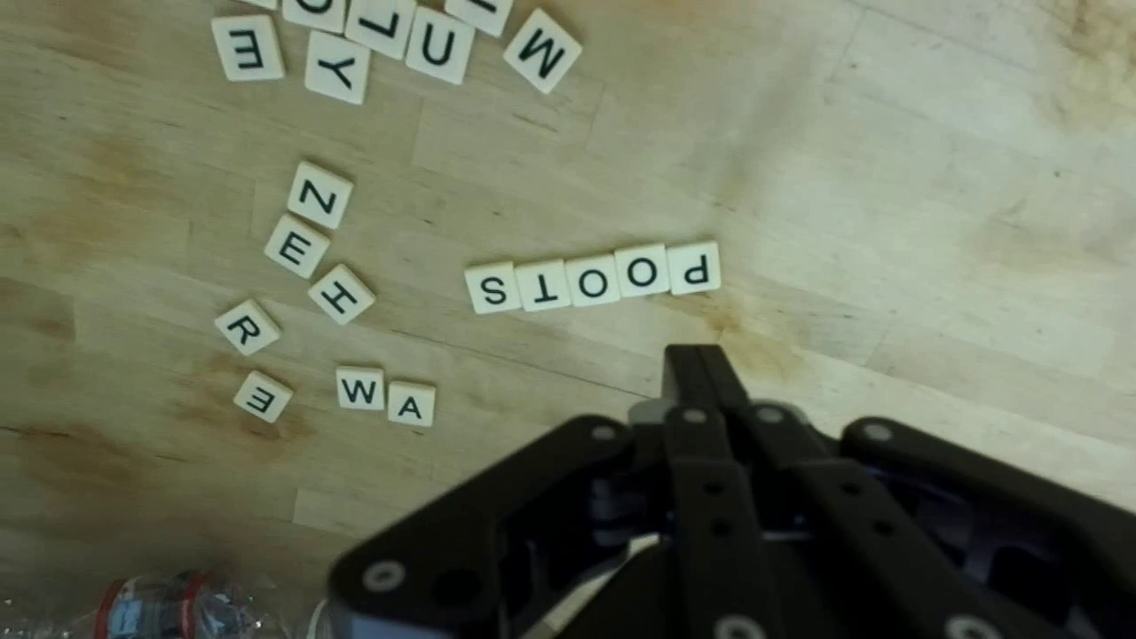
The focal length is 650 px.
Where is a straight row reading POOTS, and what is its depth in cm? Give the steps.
Position in the image: (593, 281)
Endpoints: (469, 292), (719, 263)
Span in the image = √((719 - 469)² + (292 - 263)²) = 252 px
True span ≈ 9.3 cm
Distance = focal length × true span / span in the image = 650 × 9.3 / 252 = 24.0 cm
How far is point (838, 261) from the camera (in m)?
0.241
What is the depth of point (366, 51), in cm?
20.7
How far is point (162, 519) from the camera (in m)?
0.309
